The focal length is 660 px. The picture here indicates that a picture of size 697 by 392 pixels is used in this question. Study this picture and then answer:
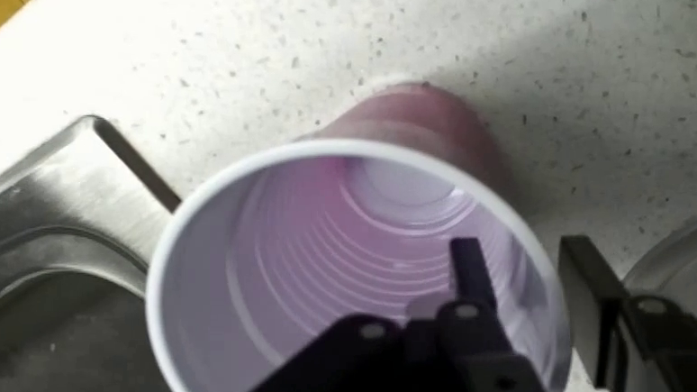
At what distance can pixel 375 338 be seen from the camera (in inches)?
4.60

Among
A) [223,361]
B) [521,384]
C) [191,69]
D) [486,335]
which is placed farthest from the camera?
[191,69]

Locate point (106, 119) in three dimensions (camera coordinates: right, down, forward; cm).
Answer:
(-9.4, -3.0, 26.8)

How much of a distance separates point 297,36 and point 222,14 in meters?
0.028

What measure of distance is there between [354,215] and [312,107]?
0.043m

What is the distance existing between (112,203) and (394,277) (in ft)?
0.418

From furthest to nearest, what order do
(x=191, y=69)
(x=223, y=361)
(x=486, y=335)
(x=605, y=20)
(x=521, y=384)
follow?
(x=191, y=69), (x=605, y=20), (x=223, y=361), (x=486, y=335), (x=521, y=384)

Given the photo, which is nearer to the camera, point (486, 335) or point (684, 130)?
point (486, 335)

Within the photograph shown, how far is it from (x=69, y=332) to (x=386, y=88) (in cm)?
34.5

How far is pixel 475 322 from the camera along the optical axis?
0.401ft

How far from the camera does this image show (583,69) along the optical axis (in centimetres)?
22.3

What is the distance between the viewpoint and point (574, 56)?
0.729 ft

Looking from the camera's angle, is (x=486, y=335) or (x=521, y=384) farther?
(x=486, y=335)

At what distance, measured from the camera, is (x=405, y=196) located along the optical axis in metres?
0.251

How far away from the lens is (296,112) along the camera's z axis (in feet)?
0.822

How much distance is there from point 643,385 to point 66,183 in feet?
0.796

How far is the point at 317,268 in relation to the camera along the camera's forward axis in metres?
0.217

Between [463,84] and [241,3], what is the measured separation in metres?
0.084

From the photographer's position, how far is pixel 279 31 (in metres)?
0.240

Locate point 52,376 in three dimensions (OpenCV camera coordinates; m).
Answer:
(-0.217, 0.133, 0.501)

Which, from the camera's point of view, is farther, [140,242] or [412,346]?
[140,242]

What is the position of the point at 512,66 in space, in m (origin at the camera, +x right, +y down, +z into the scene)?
(0.058, -0.046, 0.228)

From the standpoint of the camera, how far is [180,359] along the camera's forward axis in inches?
6.17
